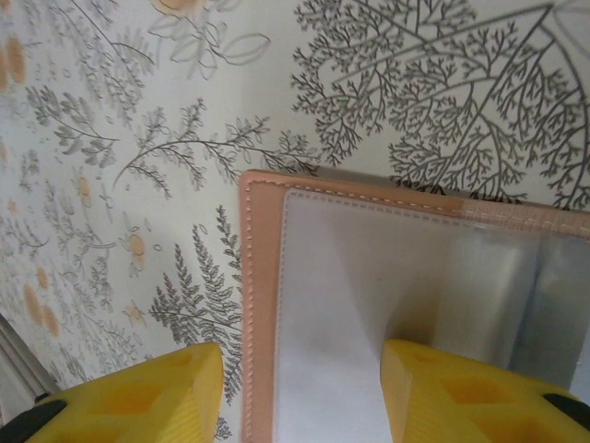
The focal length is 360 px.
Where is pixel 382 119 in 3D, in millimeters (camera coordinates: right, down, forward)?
(22, -26, 93)

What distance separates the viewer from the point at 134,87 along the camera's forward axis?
6.20 inches

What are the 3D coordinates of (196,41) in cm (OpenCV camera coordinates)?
(-3.6, -6.4, 12.8)

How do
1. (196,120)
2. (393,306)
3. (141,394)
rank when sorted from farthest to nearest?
(196,120), (393,306), (141,394)

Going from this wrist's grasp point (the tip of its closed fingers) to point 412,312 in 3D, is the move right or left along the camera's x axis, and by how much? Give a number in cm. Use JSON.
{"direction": "right", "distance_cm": 2.9}

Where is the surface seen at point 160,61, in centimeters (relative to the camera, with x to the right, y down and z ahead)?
(-5.5, -6.4, 14.3)

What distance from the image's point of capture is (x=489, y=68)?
7.7 centimetres

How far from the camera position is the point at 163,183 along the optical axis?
15.9 centimetres

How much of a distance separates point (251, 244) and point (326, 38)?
0.218 ft

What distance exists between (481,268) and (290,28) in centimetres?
8.3

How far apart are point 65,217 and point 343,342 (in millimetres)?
212

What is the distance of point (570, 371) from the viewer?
0.078m

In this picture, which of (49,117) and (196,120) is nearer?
(196,120)

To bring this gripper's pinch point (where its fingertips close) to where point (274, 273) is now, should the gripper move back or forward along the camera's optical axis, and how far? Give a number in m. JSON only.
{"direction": "forward", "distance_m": 0.025}

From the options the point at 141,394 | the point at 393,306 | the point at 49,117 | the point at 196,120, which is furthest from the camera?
the point at 49,117

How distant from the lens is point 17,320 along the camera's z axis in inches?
14.64

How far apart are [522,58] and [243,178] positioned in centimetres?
8.0

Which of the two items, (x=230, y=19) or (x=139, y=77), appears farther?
(x=139, y=77)

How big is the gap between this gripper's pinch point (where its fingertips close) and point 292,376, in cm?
3.7

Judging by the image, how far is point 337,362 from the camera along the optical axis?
0.112m

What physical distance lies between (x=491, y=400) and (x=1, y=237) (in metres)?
0.422

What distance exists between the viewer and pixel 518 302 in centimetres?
8.1

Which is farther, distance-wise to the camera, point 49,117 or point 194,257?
point 49,117

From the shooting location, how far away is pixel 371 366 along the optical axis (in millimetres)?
106

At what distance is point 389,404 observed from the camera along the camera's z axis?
8.7 centimetres

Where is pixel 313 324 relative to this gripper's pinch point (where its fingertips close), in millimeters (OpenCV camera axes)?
(4, -3, 20)

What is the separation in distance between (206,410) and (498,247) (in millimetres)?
74
